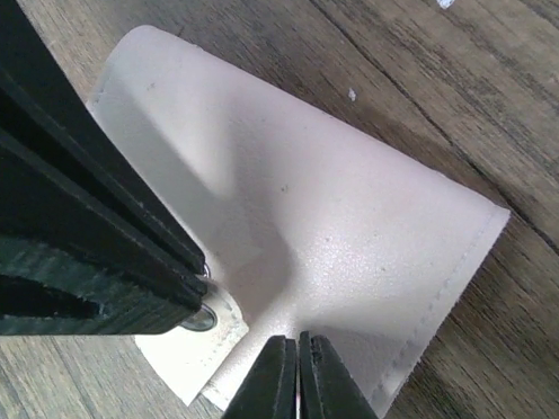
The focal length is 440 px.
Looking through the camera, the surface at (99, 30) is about 6 in away.
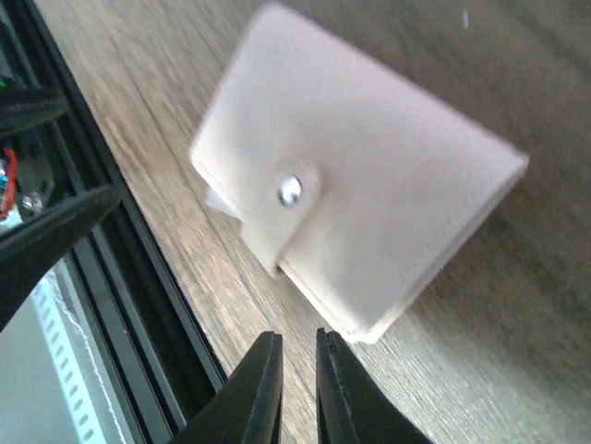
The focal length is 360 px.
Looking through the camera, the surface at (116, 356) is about 9 in away.
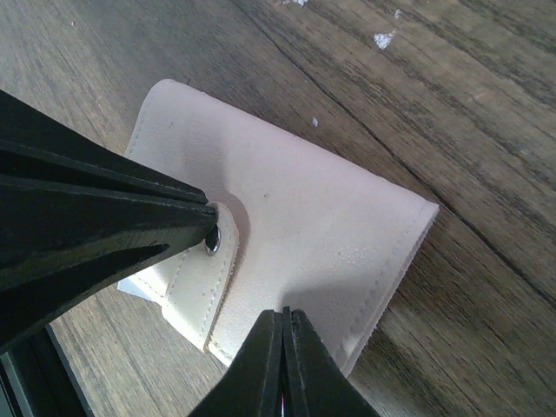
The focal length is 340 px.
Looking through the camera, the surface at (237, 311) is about 4 in away.
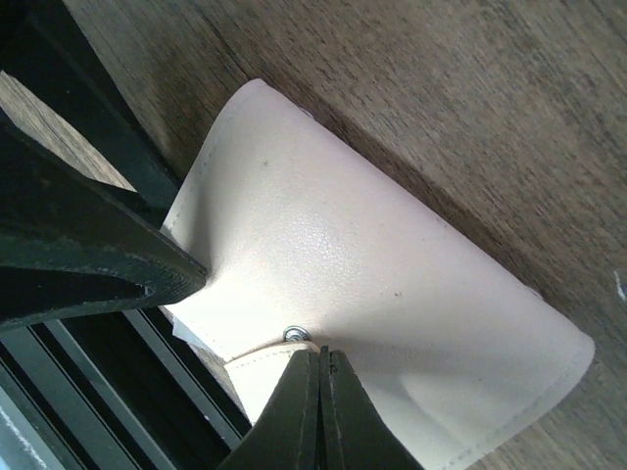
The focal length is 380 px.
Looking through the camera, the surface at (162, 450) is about 6 in away.
